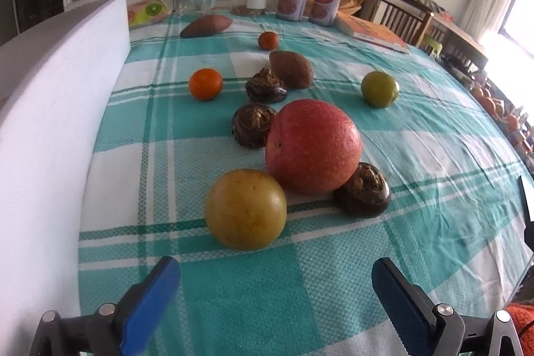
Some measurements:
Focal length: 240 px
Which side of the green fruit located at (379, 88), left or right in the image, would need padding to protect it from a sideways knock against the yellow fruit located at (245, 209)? left
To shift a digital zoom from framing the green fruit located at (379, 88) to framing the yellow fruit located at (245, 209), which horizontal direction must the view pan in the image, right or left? left
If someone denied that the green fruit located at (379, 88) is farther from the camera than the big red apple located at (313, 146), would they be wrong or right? wrong
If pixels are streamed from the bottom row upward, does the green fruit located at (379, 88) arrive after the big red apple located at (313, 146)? yes
